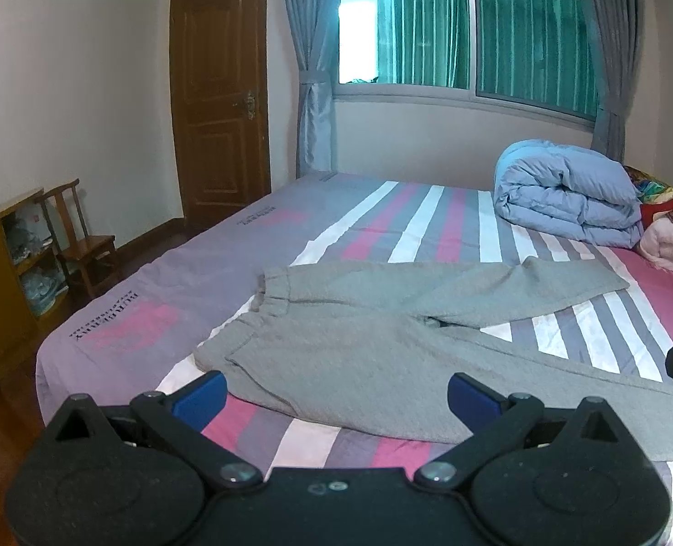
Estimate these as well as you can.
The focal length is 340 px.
**Does the gap between the lens and point [435, 115] exceed 3.5 metres? Yes or no?**
No.

**Is point [541, 132] at less than 3.4 metres from the camera? Yes or no?**
Yes.

**Say whether point [161, 67] is located less than 4 metres from the camera that shot this. Yes or no?**
Yes.

**What distance separates point [618, 273] from the camera? I need it in meters.**
0.67 metres.

**If I'm looking through this camera, how far away is point [432, 201]? I need it in meters.**
1.15 metres.

**checking depth order, point [149, 477] or point [112, 150] nearer the camera?**
Point [149, 477].

